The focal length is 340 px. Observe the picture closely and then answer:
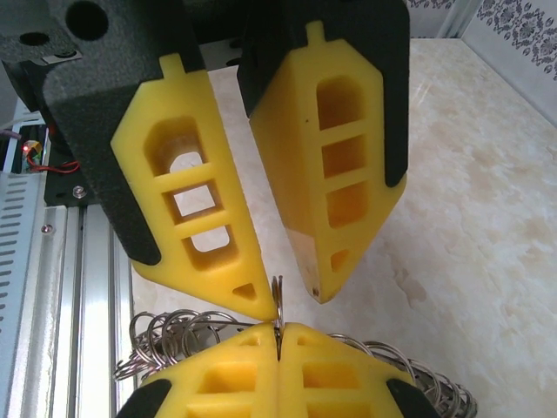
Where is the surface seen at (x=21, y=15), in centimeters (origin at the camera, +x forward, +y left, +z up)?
(6.3, 4.7, 3.6)

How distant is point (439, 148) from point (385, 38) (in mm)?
500

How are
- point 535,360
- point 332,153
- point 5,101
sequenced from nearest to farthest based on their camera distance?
1. point 332,153
2. point 535,360
3. point 5,101

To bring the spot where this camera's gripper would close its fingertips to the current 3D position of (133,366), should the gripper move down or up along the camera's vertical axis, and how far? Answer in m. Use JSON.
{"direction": "down", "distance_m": 0.087}

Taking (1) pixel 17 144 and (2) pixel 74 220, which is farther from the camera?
(1) pixel 17 144

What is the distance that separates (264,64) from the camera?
0.085m

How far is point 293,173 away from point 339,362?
0.147 feet

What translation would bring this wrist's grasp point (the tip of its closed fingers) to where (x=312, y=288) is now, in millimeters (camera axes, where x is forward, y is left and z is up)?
(6, -9, 13)

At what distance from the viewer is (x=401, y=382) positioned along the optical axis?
62mm

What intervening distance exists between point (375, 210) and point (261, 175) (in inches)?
13.69

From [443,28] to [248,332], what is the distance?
0.946 m

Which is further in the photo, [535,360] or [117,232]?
[535,360]

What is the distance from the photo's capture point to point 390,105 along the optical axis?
0.076 metres

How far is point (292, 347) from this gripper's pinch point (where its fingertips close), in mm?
18

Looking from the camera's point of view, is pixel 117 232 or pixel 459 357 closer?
pixel 117 232

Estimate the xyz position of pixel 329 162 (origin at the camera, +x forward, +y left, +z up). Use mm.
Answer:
(90, -13, 13)

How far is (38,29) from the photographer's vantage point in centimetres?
6.8

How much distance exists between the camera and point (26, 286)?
306 mm

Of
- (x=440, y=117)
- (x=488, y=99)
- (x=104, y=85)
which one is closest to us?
(x=104, y=85)

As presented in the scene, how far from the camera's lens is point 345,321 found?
1.089ft

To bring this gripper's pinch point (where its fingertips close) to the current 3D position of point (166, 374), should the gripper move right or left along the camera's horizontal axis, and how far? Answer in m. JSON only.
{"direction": "left", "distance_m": 0.022}

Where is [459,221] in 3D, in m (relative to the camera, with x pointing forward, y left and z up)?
(0.432, -0.230, -0.011)

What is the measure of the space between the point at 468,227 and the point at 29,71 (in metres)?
0.496

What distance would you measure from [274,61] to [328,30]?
0.050ft

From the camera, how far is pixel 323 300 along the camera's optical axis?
0.313 ft

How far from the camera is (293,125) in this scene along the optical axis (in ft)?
0.250

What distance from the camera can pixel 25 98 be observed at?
1.017ft
